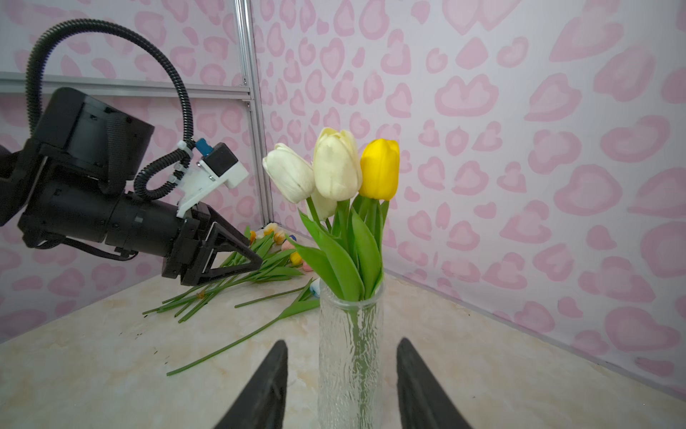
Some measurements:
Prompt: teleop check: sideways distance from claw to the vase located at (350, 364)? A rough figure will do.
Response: Right: 1cm

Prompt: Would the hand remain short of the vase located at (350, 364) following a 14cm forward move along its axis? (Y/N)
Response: N

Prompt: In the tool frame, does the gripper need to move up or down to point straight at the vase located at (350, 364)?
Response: Down

